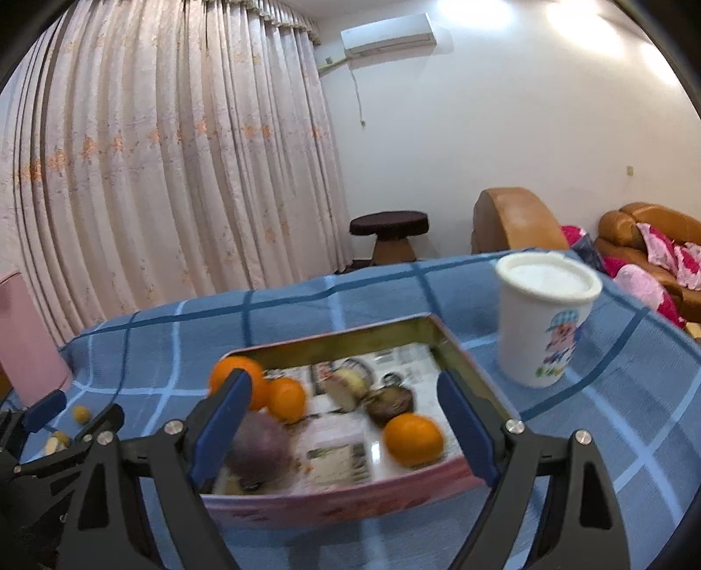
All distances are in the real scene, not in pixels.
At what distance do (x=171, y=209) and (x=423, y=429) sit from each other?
1322 millimetres

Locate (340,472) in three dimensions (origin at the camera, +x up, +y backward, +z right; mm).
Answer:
(-116, -155, -1)

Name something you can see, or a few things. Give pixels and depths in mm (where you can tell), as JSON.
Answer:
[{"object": "pink tin tray", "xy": [333, 504], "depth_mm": 107}, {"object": "small yellow fruit", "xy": [81, 415]}, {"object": "white lidded cup", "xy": [543, 320], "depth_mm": 152}, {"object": "dark purple fruit", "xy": [259, 447], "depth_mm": 140}]

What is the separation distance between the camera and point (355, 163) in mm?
2272

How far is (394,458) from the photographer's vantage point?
0.485ft

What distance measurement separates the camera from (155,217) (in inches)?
37.30

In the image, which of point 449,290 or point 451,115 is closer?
point 449,290

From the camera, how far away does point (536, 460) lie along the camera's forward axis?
50 mm

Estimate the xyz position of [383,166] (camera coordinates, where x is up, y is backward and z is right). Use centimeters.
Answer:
(120.8, -219.3, 36.7)

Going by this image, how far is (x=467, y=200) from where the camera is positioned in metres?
2.023

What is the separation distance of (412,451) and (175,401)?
24.3 cm

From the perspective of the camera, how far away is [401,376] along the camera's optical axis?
0.233 metres

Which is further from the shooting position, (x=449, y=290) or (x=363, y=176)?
(x=363, y=176)

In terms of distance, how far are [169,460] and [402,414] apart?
0.144 m

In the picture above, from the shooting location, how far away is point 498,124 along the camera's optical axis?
156.2 centimetres

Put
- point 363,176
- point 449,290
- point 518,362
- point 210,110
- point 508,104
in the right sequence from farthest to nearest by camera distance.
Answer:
point 363,176 > point 508,104 > point 210,110 > point 449,290 > point 518,362

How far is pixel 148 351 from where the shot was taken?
288 mm

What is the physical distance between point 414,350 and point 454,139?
2.261 m
